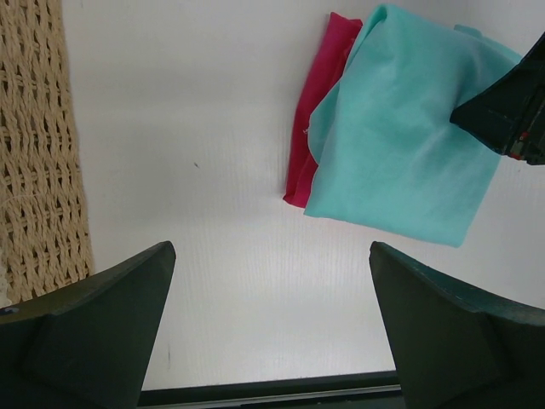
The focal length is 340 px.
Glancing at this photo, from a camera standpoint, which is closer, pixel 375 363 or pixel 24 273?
pixel 24 273

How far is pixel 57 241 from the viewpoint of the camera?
0.989 ft

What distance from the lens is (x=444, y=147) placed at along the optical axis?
29.1 cm

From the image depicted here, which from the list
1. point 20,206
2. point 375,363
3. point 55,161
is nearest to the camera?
point 20,206

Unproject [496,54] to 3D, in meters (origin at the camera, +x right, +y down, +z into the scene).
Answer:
(0.188, -0.131, 0.280)

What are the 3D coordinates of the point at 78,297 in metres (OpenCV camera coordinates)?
(-0.050, 0.022, 0.084)

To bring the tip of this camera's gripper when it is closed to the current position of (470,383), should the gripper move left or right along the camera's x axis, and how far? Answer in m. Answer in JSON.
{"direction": "right", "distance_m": 0.045}

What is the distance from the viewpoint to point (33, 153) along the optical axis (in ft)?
0.887

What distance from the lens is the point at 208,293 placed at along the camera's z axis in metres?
0.386

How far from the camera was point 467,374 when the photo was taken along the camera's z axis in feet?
0.244

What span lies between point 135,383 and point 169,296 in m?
0.285

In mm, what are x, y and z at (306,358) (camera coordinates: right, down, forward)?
(40, 185, 416)

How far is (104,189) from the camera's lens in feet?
1.155

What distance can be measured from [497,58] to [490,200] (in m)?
0.183

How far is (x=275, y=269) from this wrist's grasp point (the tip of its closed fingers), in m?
0.245

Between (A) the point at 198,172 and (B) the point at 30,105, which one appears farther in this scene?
(A) the point at 198,172

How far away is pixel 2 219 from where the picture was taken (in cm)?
23.3

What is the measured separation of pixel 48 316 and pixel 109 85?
1.068 ft

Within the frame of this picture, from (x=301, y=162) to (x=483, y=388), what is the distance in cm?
29.9

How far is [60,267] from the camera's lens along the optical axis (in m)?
0.302

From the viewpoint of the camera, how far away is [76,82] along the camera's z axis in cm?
33.0

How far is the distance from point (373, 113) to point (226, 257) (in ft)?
0.716

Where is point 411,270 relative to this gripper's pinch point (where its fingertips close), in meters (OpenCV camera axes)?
(0.045, 0.002, -0.043)

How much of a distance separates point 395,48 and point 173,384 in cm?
43.1

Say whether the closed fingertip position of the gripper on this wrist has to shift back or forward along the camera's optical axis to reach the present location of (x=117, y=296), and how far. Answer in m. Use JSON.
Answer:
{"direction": "back", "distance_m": 0.053}

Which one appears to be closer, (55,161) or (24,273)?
(24,273)

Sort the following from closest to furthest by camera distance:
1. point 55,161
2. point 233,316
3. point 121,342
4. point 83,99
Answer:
point 121,342 → point 55,161 → point 83,99 → point 233,316
